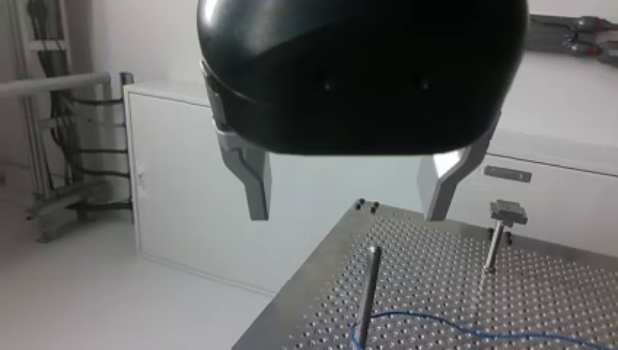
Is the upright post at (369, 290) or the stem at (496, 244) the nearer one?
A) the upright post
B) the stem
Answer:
A)
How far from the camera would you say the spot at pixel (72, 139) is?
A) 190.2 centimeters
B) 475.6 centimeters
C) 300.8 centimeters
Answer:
A)
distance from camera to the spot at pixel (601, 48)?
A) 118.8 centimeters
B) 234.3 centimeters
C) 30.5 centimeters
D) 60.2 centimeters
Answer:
A)
